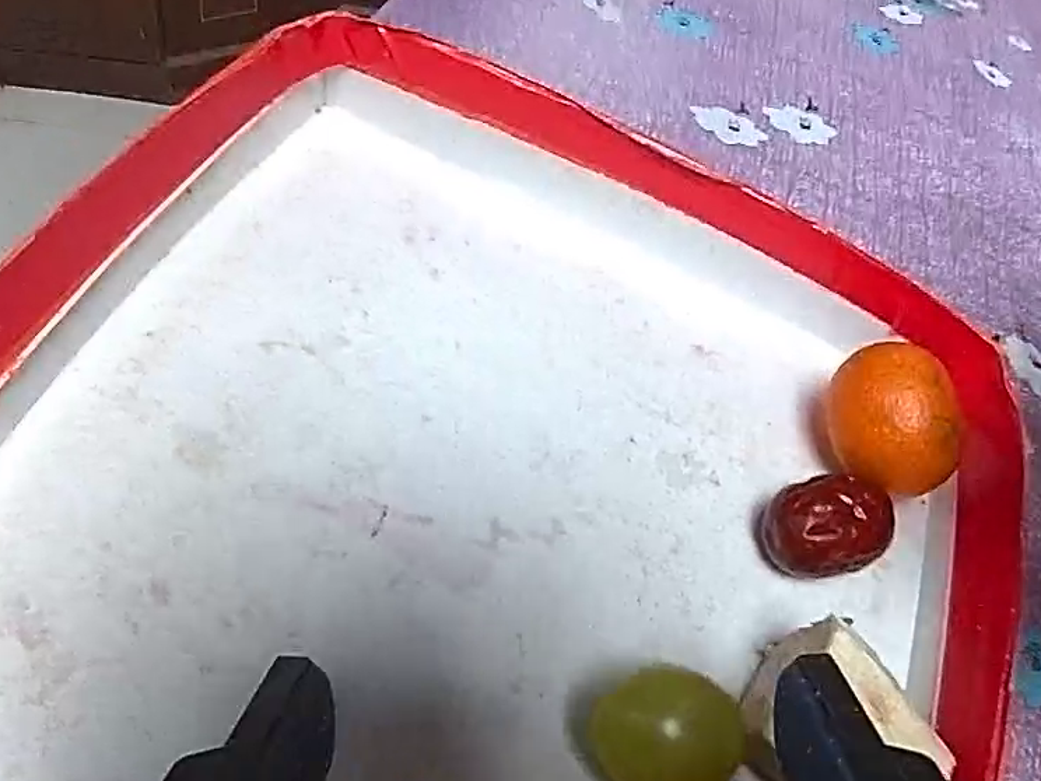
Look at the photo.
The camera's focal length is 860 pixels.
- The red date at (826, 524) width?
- 2.1 cm.
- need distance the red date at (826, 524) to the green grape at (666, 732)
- 5.8 cm.
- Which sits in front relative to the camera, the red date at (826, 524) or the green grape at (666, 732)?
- The green grape.
